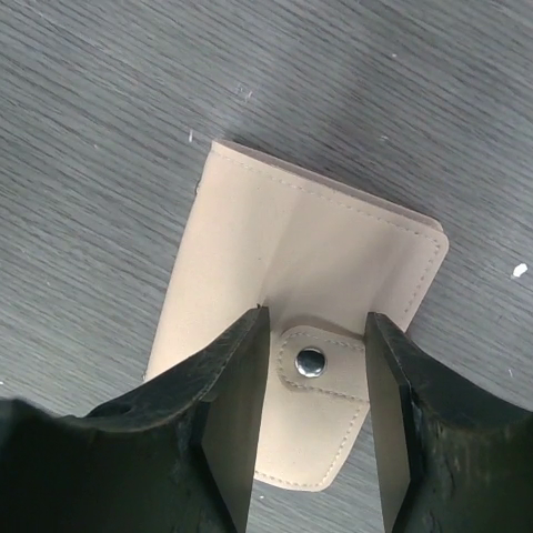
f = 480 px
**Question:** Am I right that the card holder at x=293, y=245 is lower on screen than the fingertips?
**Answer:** No.

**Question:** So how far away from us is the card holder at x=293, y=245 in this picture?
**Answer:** 14.5 centimetres.

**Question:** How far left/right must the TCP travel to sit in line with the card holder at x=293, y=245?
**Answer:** Left 0.6 centimetres.

